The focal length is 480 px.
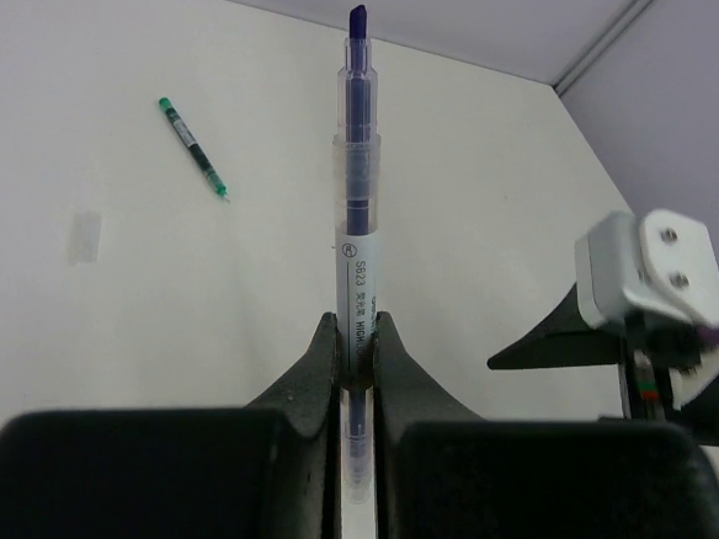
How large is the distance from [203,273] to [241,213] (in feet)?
0.238

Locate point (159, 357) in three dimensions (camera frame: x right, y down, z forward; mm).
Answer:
(-136, 60, 329)

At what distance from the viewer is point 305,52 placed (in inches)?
23.51

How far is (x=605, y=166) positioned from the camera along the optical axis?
87.6 cm

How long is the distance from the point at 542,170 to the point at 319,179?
38.4 cm

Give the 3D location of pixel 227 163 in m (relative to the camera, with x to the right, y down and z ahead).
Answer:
(-0.123, -0.099, 0.447)

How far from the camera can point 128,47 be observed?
468mm

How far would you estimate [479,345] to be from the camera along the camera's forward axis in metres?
0.465

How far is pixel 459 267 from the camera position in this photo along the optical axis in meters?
0.512

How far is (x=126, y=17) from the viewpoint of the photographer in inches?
19.23

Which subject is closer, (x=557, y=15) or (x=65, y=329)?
(x=65, y=329)

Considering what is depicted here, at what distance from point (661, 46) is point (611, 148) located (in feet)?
0.579

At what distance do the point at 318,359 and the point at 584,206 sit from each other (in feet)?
2.294

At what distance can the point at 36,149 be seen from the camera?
1.209 feet

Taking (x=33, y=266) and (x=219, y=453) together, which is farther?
(x=33, y=266)

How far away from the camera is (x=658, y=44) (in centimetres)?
78.8

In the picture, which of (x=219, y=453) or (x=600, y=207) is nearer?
(x=219, y=453)

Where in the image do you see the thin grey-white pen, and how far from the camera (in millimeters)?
[358,199], 109 millimeters
